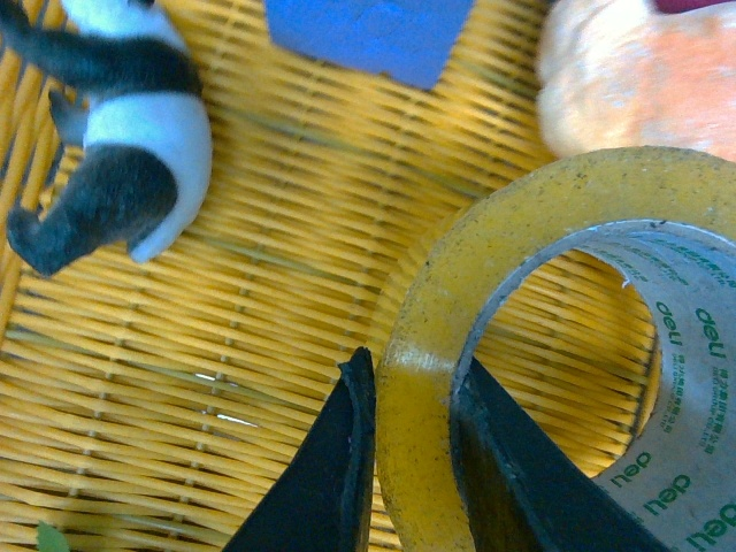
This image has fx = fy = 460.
- Is the spot at pixel (x=508, y=453) nearer to the camera than the spot at pixel (x=587, y=398), or the other way round?
A. the spot at pixel (x=508, y=453) B. the spot at pixel (x=587, y=398)
- A.
- What depth would a depth sensor at the camera report for the tape at (x=518, y=206)?
A. 150 mm B. 88 mm
- B.
- Is the spot at pixel (x=311, y=496) at a shallower depth than the spot at pixel (x=408, y=219)?
A. Yes B. No
- A.
